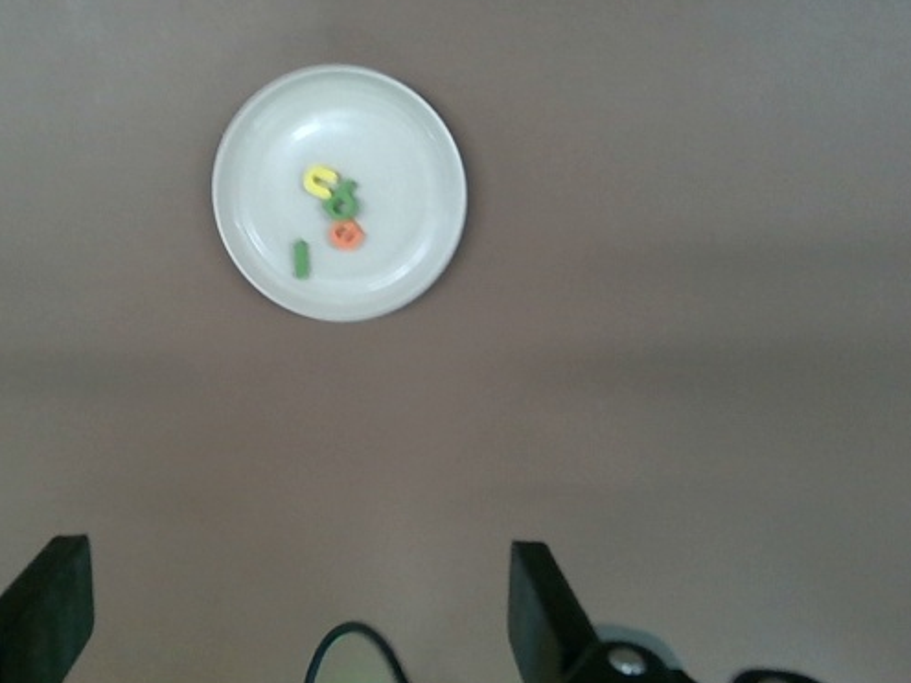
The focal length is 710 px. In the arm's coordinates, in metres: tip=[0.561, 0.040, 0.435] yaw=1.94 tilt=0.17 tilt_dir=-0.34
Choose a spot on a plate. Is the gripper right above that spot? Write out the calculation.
Plate: at (346, 120)
Going straight down, the gripper lands at: (395, 240)
Gap right in the picture ≈ -0.039 m
Gap up in the picture ≈ 0.097 m
Picture right, in the arm's axes = (cos(yaw), sin(yaw)) = (cos(1.94), sin(1.94)) = (-0.361, 0.933)
Picture up, in the arm's axes = (-sin(yaw), cos(yaw)) = (-0.933, -0.361)
Move = gap right × picture right + gap up × picture up = -0.039 × (-0.361, 0.933) + 0.097 × (-0.933, -0.361) = (-0.076, -0.071) m
Target = tip + move = (0.561, 0.040) + (-0.076, -0.071) = (0.485, -0.031) m
Length of the move = √((-0.076)² + (-0.071)²) = 0.104 m
Lined up (within 0.02 m)? 0.104 ≥ 0.02, so no
